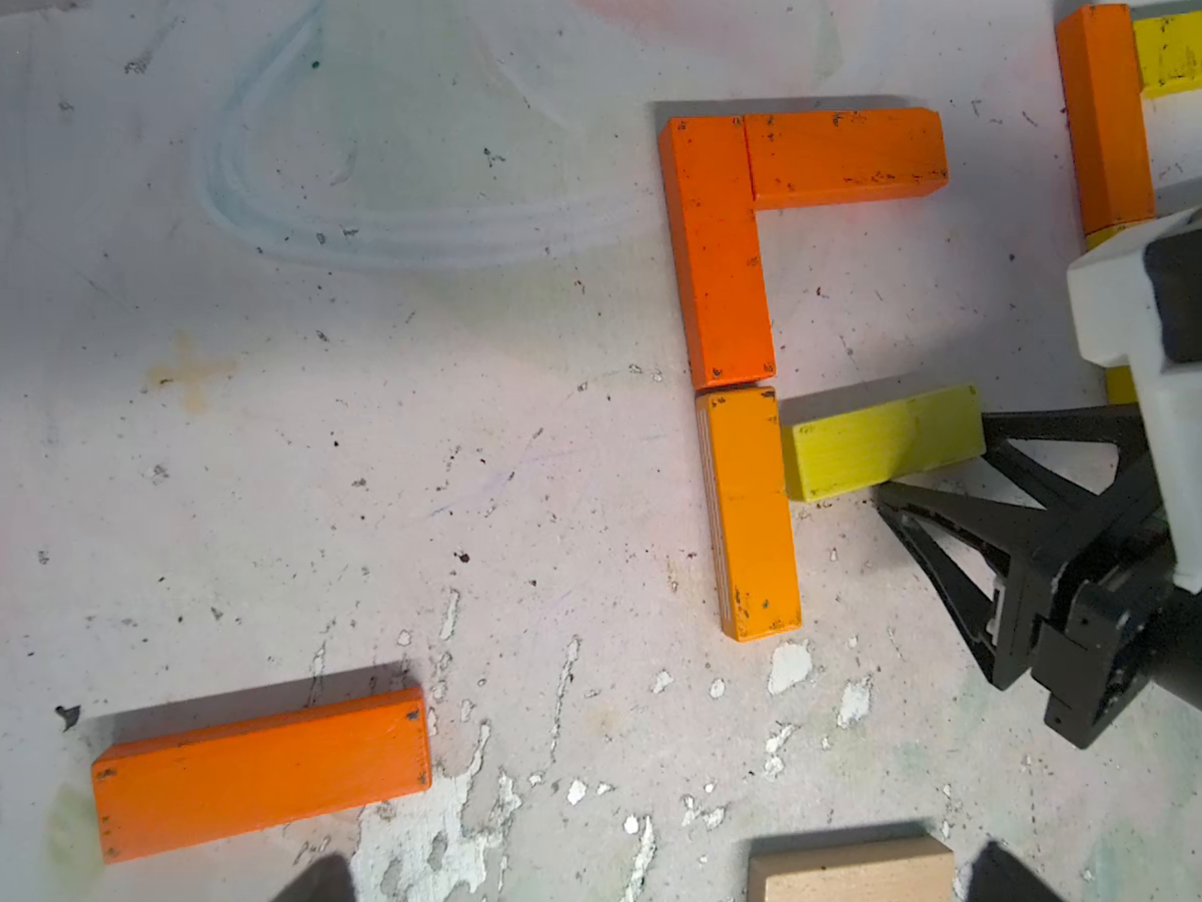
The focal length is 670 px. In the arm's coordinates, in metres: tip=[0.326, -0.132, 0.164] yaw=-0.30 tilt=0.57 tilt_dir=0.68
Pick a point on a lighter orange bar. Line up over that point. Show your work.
Lighter orange bar: at (738, 416)
Going straight down, the gripper lands at: (517, 636)
Gap right in the picture ≈ 0.078 m
Gap up in the picture ≈ 0.072 m
Picture right, in the arm's axes = (cos(yaw), sin(yaw)) = (cos(-0.30), sin(-0.30)) = (0.955, -0.296)
Picture up, in the arm's axes = (-sin(yaw), cos(yaw)) = (0.296, 0.955)
Move = gap right × picture right + gap up × picture up = 0.078 × (0.955, -0.296) + 0.072 × (0.296, 0.955) = (0.096, 0.046) m
Target = tip + move = (0.326, -0.132) + (0.096, 0.046) = (0.422, -0.086) m
Distance to move = √(0.096² + 0.046²) = 0.106 m
Already lined up (within 0.02 m)? 0.106 ≥ 0.02, so no
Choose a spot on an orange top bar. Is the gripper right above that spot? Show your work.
Orange top bar: at (705, 145)
Going straight down, the gripper lands at: (517, 636)
Gap right in the picture ≈ 0.064 m
Gap up in the picture ≈ 0.162 m
Picture right, in the arm's axes = (cos(yaw), sin(yaw)) = (cos(-0.30), sin(-0.30)) = (0.955, -0.296)
Picture up, in the arm's axes = (-sin(yaw), cos(yaw)) = (0.296, 0.955)
Move = gap right × picture right + gap up × picture up = 0.064 × (0.955, -0.296) + 0.162 × (0.296, 0.955) = (0.109, 0.136) m
Target = tip + move = (0.326, -0.132) + (0.109, 0.136) = (0.435, 0.004) m
Distance to move = √(0.109² + 0.136²) = 0.174 m
Lined up (within 0.02 m)? 0.174 ≥ 0.02, so no
